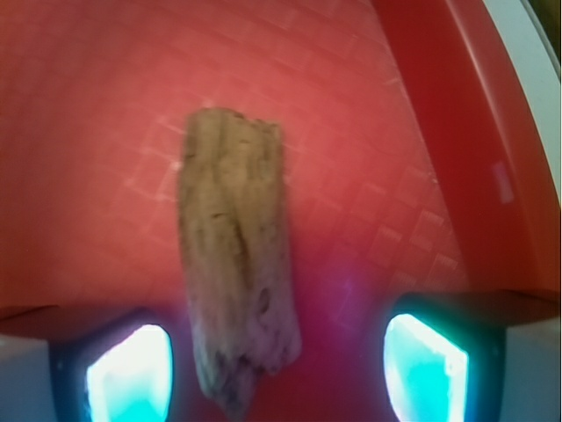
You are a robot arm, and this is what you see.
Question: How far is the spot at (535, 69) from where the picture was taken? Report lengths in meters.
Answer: 0.085

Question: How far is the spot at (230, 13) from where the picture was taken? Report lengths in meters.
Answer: 0.088

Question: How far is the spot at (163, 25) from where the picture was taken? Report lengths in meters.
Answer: 0.087

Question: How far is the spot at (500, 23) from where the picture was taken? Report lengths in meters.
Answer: 0.084

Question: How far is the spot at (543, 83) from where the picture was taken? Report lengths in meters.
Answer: 0.086

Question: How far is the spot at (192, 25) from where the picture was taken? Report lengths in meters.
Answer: 0.087

